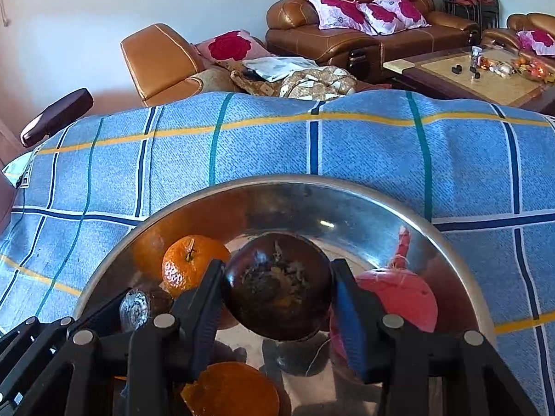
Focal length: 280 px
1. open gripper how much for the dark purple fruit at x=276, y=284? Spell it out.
Four centimetres.
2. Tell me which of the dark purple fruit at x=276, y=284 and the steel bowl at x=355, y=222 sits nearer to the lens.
The dark purple fruit.
